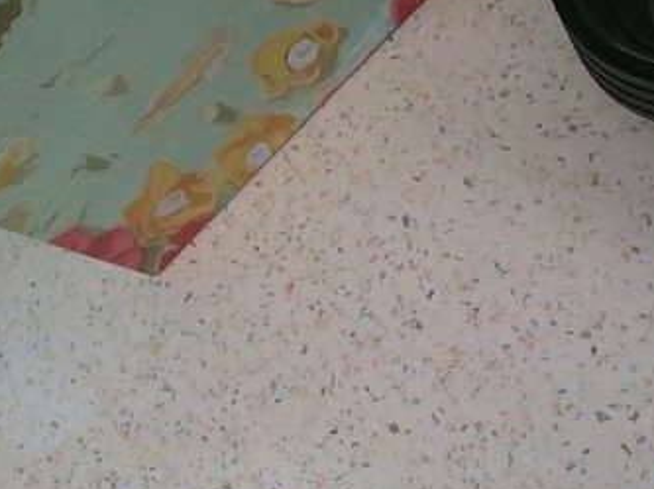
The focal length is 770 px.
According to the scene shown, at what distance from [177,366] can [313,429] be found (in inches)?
2.62

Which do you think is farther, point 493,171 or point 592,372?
point 493,171

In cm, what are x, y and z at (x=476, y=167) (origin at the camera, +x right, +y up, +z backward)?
(5.4, 2.7, -27.3)

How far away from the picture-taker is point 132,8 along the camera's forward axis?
0.736 ft

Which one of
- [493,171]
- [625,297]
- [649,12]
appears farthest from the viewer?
[493,171]

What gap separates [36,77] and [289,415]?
14.1 cm

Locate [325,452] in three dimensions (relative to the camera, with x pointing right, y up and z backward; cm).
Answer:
(0.0, -7.4, -27.3)

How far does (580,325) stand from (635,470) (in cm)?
4.8

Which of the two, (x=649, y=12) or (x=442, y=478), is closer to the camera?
(x=649, y=12)

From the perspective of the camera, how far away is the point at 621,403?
23.1cm

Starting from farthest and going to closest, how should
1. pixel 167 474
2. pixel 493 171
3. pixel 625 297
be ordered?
pixel 167 474, pixel 493 171, pixel 625 297

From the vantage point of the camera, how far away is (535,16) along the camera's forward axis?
277 mm

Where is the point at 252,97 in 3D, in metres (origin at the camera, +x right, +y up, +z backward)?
(-0.026, 0.052, -0.279)

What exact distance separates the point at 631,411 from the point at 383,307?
0.303ft

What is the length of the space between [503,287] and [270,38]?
0.378 feet

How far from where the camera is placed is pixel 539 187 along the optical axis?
0.260 m

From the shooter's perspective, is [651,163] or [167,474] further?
[167,474]

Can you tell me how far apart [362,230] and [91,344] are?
131mm

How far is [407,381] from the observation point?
10.45 inches

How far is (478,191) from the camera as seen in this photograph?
0.270 metres

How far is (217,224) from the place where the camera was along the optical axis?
12.54 inches

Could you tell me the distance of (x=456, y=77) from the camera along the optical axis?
285 mm

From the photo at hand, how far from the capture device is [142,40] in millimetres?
234
